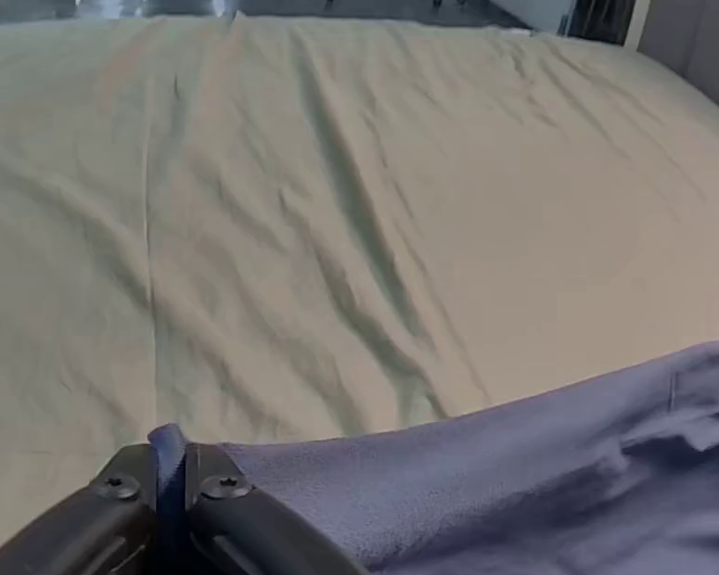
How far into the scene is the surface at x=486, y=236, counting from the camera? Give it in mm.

447

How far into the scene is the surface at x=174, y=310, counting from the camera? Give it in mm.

317

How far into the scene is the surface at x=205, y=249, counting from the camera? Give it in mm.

362

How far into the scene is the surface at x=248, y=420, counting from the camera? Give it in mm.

277

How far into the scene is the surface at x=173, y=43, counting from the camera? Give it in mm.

650

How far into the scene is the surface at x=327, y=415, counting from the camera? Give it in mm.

293

